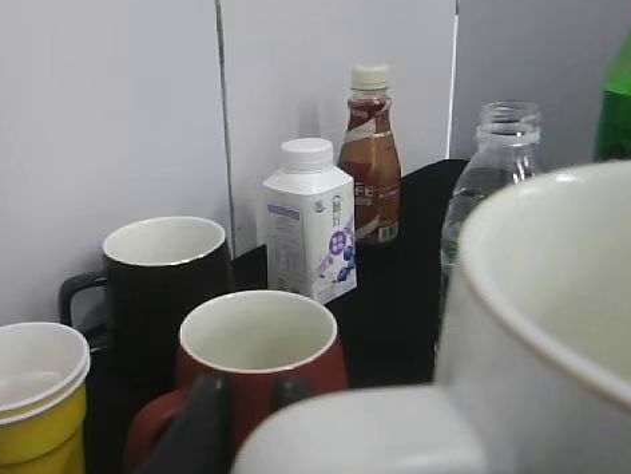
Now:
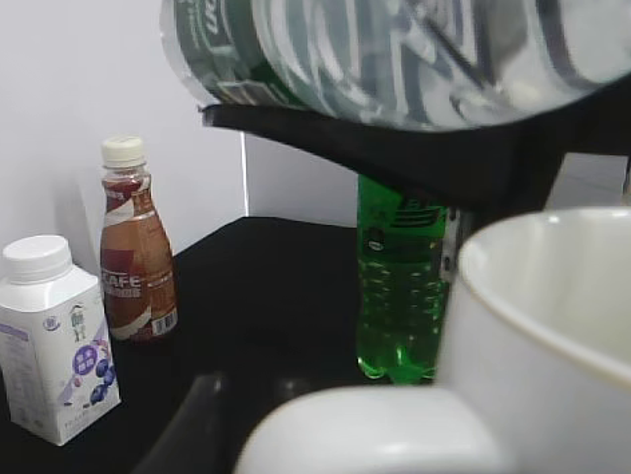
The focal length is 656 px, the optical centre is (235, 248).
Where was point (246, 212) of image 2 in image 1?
[447, 155]
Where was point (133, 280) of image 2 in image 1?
[367, 190]
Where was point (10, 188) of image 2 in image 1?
[270, 104]
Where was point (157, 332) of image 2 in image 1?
[381, 239]
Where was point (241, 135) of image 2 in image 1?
[452, 82]
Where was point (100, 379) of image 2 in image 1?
[346, 262]
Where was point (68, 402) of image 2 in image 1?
[322, 275]
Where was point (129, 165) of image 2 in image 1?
[375, 87]
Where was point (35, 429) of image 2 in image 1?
hidden
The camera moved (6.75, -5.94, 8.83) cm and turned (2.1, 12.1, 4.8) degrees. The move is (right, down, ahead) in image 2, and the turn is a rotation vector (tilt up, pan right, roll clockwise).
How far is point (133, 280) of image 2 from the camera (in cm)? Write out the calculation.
Same point in image 1: (367, 190)
Lens distortion: small
Without the rotation = (367, 190) rotated by (-2.1, -12.1, -4.8) degrees = (223, 210)
Parallax in x = 223 − 133 = 90 px
Pixels from centre = 223 − 235 = -12 px
Depth = (focal length × move right − pixels from centre × move ahead) ÷ parallax = (656 × 6.75 − (-12) × 8.83) ÷ 90 = (4428 − (-105.96)) ÷ 90 = 4533.96 ÷ 90 = 50.4 cm
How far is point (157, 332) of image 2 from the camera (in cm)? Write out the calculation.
Same point in image 1: (381, 239)
Lens distortion: small
Without the rotation = (381, 239) rotated by (-2.1, -12.1, -4.8) degrees = (240, 257)
Parallax in x = 240 − 157 = 83 px
Pixels from centre = 240 − 235 = 5 px
Depth = (focal length × move right − pixels from centre × move ahead) ÷ parallax = (656 × 6.75 − 5 × 8.83) ÷ 83 = (4428 − 44.15) ÷ 83 = 4383.85 ÷ 83 = 52.8 cm
